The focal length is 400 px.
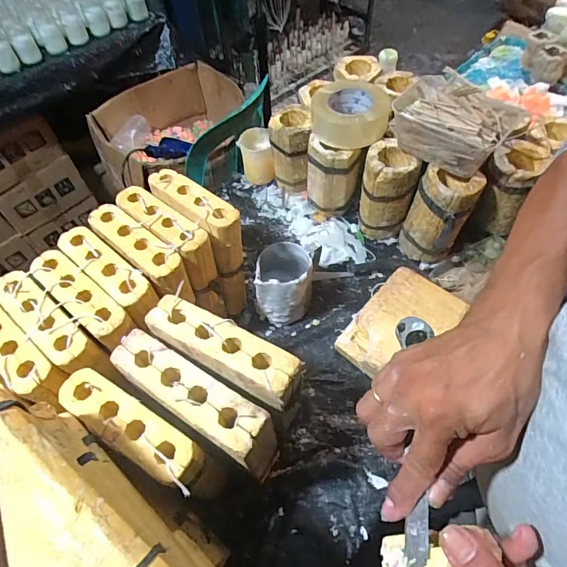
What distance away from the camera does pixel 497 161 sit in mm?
633

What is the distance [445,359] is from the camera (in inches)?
10.96

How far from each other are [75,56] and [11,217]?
61.2 centimetres

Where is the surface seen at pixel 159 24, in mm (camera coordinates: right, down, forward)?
(-417, -873, 1351)

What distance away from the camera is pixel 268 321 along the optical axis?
66.4cm

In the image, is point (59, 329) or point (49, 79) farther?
point (49, 79)

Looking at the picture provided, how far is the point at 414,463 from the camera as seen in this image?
0.269 meters

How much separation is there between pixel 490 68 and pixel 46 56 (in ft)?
4.272

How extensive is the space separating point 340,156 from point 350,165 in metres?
0.026

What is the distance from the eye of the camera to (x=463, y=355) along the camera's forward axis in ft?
0.906

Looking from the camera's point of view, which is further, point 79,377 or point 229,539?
point 229,539

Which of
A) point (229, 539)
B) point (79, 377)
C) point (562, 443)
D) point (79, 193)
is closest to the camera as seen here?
point (562, 443)

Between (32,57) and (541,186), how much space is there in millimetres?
1426

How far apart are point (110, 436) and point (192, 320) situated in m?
0.141

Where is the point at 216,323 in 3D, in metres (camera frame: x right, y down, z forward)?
(-0.075, 0.045, 0.449)

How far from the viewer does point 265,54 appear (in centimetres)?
203.6

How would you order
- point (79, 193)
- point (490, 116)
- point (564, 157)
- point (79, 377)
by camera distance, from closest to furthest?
1. point (564, 157)
2. point (79, 377)
3. point (490, 116)
4. point (79, 193)

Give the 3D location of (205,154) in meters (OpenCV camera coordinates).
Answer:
(-0.218, -0.361, 1.123)

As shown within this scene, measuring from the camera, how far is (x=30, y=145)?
1350 millimetres

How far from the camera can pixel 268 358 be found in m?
0.429

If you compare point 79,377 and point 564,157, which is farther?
point 79,377

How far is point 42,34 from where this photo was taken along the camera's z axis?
1.216 m

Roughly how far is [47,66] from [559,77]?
1449 millimetres
